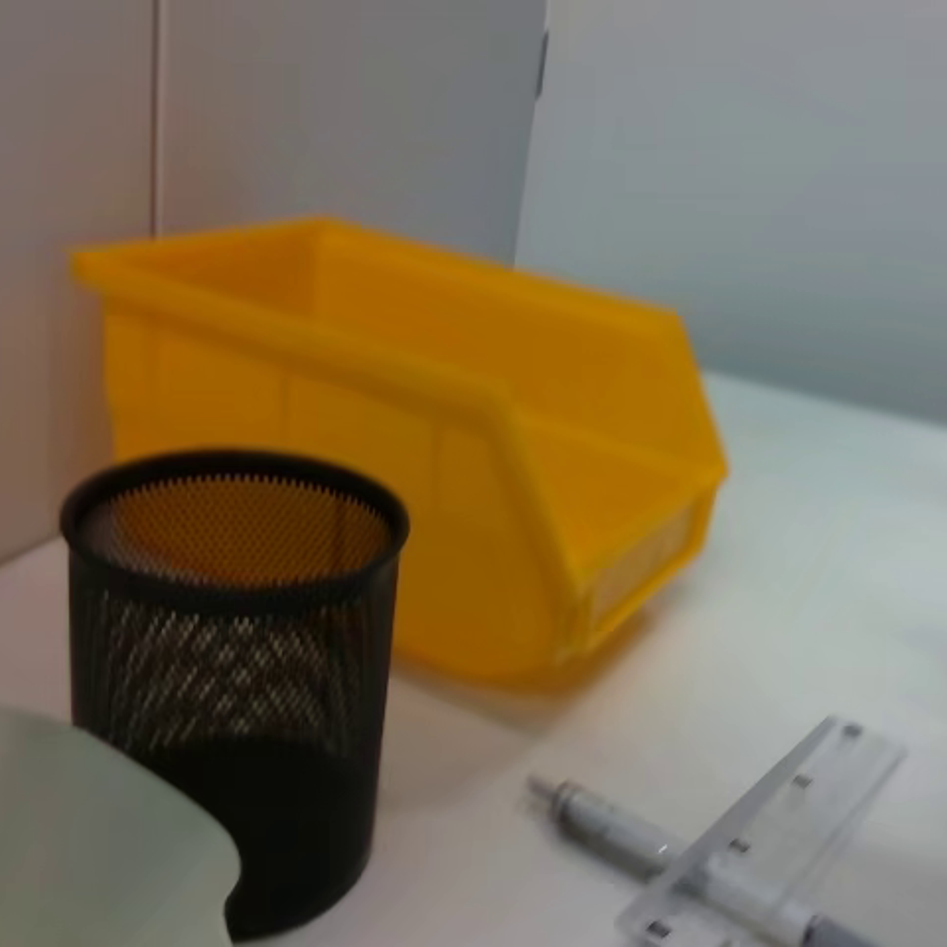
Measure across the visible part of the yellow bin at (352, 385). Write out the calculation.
Physical size: about 23.9 cm
Edge pixels: (107, 371), (706, 531)
Apparent size = sqrt((706 - 107)^2 + (531 - 371)^2) = 620 px
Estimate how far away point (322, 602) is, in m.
0.282
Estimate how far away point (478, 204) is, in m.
0.794
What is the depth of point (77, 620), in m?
0.287
